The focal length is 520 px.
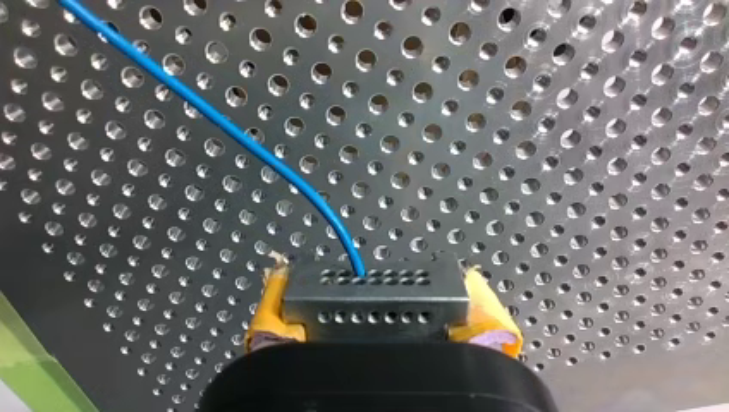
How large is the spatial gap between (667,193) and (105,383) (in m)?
0.347

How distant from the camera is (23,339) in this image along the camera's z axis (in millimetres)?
314

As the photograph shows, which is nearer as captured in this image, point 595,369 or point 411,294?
point 411,294

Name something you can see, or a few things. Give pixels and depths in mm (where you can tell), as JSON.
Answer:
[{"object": "blue cable", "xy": [257, 150]}, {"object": "grey connector", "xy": [377, 297], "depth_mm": 111}]

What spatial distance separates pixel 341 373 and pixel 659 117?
0.219m

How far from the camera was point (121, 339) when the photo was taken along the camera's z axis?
12.32 inches

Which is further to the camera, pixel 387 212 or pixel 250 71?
pixel 387 212

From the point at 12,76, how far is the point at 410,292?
0.214 m

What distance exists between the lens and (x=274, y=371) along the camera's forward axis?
8.0 cm

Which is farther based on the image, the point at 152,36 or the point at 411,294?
the point at 152,36

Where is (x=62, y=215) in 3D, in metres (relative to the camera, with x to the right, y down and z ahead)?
(-0.155, -0.003, 0.265)

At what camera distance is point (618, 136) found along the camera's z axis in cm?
23.8

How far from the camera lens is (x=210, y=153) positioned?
0.246m

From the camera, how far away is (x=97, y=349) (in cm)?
31.8

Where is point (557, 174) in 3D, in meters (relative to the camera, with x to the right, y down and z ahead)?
(0.092, -0.022, 0.249)

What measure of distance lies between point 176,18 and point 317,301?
0.157 m

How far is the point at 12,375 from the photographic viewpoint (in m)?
0.332

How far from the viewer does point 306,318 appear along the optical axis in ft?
0.378
